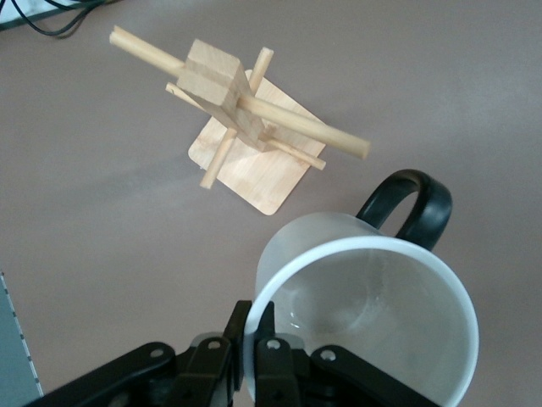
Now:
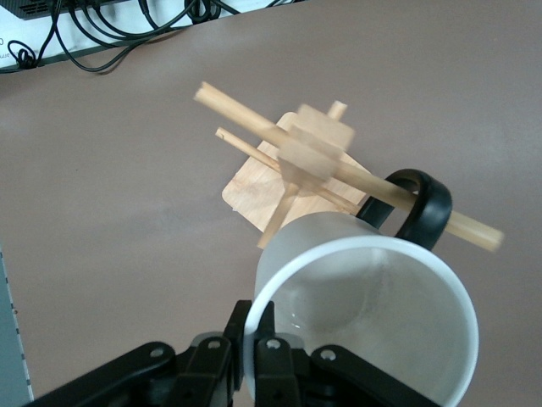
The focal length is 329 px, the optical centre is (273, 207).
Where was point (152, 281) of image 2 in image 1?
[129, 239]
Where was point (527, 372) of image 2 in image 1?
[473, 303]
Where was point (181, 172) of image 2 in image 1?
[148, 133]
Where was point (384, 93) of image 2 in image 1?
[340, 47]
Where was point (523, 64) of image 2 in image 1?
[474, 12]
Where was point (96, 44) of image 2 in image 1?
[54, 7]
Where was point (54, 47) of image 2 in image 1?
[10, 11]
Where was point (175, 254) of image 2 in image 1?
[148, 212]
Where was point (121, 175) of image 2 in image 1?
[90, 138]
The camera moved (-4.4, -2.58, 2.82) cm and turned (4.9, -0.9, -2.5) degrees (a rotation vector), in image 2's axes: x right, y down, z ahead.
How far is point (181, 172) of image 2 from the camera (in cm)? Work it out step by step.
In image 1: (148, 133)
Lens distortion: small
With the camera's turn undone = (148, 133) rotated by (-4.9, 0.9, 2.5) degrees = (158, 157)
Disparity in x = 158 - 181 = -23 px
Pixels from centre = 158 - 273 = -115 px
Depth = (focal length * move right - pixels from centre * move ahead) / disparity = (329 * (-4.4) - (-115) * 2.82) / (-23) = (-1447.6 - (-324.3)) / (-23) = -1123.3 / (-23) = 48.8 cm
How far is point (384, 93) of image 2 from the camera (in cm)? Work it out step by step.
In image 1: (340, 47)
Lens distortion: small
With the camera's turn undone = (340, 47) rotated by (-4.9, 0.9, 2.5) degrees = (349, 83)
Disparity in x = 349 - 384 = -35 px
Pixels from centre = 349 - 273 = 76 px
Depth = (focal length * move right - pixels from centre * move ahead) / disparity = (329 * (-4.4) - 76 * 2.82) / (-35) = (-1447.6 - 214.32) / (-35) = -1661.92 / (-35) = 47.5 cm
